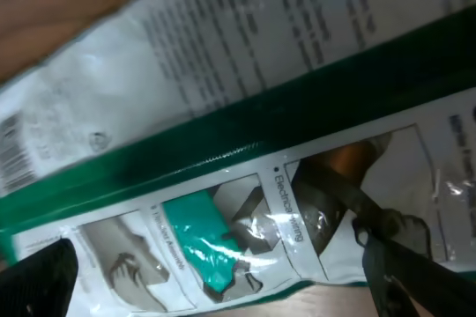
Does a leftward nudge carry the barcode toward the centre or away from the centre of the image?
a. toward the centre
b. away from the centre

b.

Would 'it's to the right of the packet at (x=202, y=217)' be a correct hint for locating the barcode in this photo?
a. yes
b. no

b.

